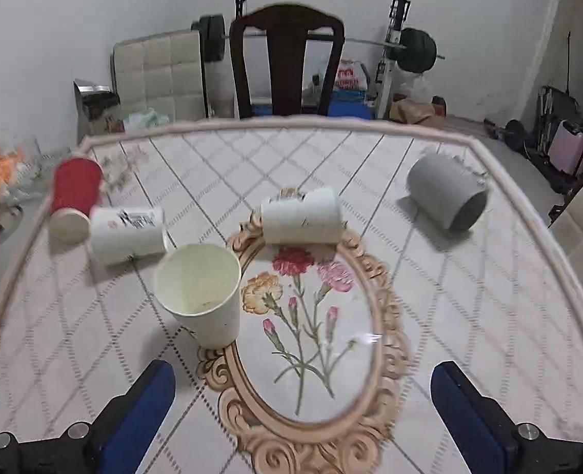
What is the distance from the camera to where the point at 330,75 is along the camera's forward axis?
113.4 cm

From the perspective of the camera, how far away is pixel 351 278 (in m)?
0.36

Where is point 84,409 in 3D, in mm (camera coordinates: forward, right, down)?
(231, -211, 164)

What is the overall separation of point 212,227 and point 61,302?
0.736ft

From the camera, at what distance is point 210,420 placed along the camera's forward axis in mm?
241

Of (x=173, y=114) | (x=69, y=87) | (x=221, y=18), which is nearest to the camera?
(x=69, y=87)

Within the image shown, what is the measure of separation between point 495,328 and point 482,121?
291.1cm

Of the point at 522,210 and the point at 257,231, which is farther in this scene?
the point at 522,210

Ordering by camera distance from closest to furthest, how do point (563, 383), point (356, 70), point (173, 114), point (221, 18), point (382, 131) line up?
1. point (563, 383)
2. point (382, 131)
3. point (173, 114)
4. point (221, 18)
5. point (356, 70)

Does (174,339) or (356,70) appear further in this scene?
(356,70)

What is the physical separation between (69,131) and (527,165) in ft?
10.28

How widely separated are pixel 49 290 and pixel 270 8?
110.8cm

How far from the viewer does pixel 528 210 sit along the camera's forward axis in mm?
480

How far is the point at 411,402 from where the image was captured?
257mm

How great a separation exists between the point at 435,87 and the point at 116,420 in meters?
2.81

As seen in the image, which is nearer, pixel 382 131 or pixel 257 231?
pixel 257 231

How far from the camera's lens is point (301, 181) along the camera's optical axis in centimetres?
47.8

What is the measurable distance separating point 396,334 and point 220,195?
0.30 m

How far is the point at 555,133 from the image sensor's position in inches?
77.17

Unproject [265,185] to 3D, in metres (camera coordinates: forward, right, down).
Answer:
(0.468, -0.038, -0.077)

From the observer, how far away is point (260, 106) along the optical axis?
2.18 m

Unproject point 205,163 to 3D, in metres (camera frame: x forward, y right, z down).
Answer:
(0.507, -0.143, -0.124)

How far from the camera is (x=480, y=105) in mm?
2342
